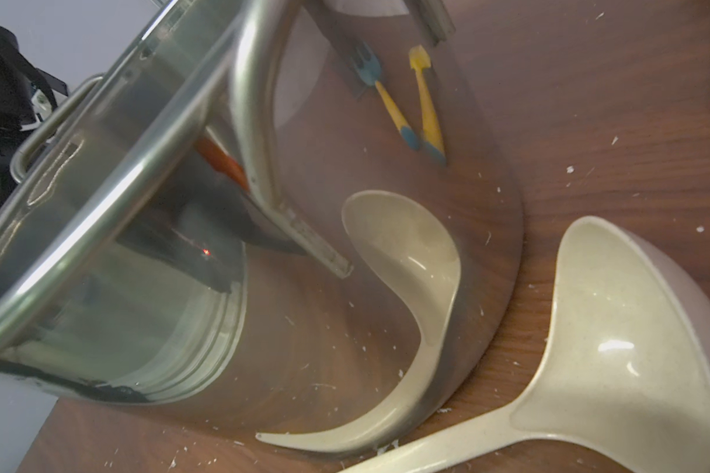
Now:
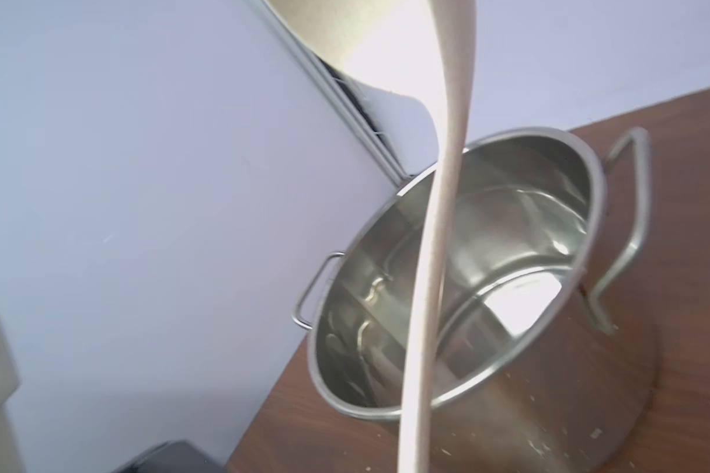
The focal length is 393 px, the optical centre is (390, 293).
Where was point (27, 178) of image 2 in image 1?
out of view
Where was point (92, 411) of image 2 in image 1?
out of view
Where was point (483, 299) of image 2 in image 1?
hidden
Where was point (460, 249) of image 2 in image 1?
hidden
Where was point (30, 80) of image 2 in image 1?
out of view
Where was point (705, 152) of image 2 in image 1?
out of view
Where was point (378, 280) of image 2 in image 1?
hidden
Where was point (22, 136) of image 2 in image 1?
out of view
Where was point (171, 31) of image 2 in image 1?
out of view
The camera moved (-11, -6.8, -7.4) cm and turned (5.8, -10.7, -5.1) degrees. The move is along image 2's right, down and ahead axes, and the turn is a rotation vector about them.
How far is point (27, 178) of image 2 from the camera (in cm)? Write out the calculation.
Same point in image 1: out of view, so can't triangulate
Depth ≈ 52.3 cm
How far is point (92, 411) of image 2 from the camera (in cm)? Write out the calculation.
Same point in image 1: out of view, so can't triangulate
Depth ≈ 56.0 cm
